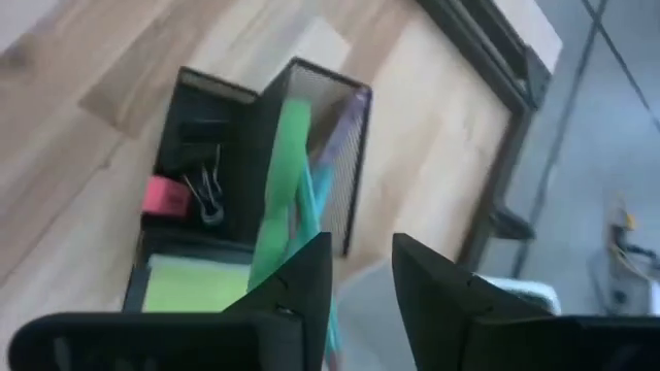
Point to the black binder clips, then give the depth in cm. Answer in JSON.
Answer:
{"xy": [207, 191], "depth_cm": 24.1}

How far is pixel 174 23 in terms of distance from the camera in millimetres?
247

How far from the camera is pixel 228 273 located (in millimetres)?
249

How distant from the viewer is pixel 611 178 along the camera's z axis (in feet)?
8.140

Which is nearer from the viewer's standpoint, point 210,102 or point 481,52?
point 210,102

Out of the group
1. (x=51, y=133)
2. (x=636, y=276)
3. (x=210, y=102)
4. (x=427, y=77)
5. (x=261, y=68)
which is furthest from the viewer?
(x=636, y=276)

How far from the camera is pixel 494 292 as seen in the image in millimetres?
67

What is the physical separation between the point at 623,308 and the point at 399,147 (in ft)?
10.213

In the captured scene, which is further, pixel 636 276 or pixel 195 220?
pixel 636 276

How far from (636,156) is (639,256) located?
813mm

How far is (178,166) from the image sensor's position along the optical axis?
23.9 centimetres

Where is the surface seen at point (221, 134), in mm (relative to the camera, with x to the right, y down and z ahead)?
(-82, -40, 252)

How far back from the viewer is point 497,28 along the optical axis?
16.12 inches

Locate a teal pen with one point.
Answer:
[322,191]

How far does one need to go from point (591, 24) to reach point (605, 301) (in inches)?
79.41

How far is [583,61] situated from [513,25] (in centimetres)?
255.6

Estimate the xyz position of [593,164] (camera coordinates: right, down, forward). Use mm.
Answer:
(1879, -166, 2355)

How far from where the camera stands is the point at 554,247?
6.726 feet

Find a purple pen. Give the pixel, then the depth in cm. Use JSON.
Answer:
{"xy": [353, 111], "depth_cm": 19.4}

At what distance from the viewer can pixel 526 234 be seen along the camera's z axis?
379 millimetres
